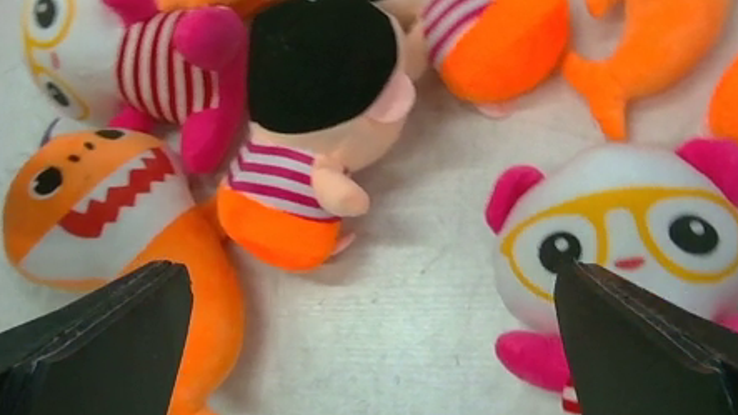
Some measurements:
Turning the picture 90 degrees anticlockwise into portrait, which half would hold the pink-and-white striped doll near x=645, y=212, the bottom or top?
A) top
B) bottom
A
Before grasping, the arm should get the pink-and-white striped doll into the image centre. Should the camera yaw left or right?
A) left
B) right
B
